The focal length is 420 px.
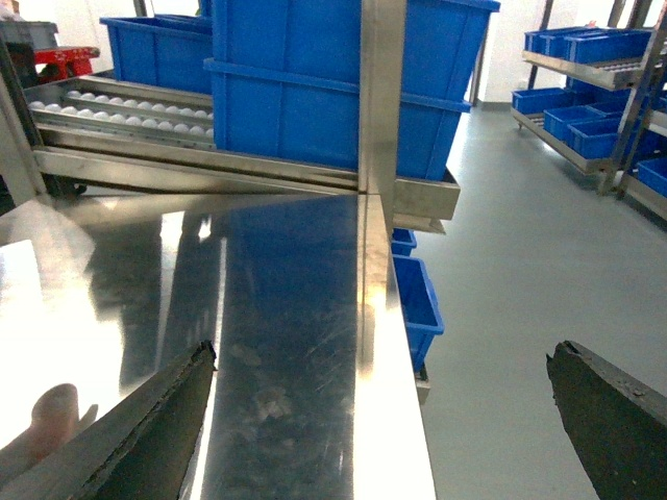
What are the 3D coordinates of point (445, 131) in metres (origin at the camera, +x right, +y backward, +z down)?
(0.193, -0.764, -0.235)

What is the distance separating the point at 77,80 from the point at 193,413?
4.290 feet

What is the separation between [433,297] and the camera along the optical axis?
1.169 meters

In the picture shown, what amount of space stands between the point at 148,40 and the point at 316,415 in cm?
118.7

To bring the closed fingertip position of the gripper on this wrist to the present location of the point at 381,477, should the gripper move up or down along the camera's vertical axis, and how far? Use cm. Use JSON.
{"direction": "down", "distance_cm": 12.8}

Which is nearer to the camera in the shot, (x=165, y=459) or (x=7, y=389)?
(x=165, y=459)

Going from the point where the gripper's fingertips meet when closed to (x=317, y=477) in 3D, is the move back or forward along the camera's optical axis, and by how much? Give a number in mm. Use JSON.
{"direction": "forward", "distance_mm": 184}

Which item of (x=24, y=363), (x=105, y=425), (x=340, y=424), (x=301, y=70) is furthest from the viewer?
(x=301, y=70)

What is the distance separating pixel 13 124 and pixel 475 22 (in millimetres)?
779

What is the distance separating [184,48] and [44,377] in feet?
3.430

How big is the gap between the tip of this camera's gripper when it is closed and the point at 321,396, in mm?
265

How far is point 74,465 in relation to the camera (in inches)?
2.56

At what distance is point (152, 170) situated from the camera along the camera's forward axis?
0.735 m

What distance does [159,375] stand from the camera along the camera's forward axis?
8.6 cm

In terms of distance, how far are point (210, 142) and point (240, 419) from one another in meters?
0.747

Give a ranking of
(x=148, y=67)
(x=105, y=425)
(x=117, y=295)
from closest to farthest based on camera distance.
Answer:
(x=105, y=425) < (x=117, y=295) < (x=148, y=67)

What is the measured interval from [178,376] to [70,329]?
41.6 cm

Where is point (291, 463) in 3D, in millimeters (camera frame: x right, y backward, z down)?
(-35, -295, 145)

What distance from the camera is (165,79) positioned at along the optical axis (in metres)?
1.181

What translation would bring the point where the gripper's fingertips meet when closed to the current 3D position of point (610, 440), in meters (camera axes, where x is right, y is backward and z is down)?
(0.043, 0.022, 0.012)

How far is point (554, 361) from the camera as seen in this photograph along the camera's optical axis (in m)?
0.098

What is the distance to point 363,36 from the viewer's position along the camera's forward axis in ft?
2.028

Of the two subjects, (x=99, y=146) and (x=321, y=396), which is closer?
(x=321, y=396)

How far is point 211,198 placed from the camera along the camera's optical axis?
72.2cm

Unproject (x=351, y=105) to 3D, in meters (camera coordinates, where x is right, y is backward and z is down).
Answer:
(0.020, -0.743, -0.275)

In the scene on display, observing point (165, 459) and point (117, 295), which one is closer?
point (165, 459)

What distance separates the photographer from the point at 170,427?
0.270 ft
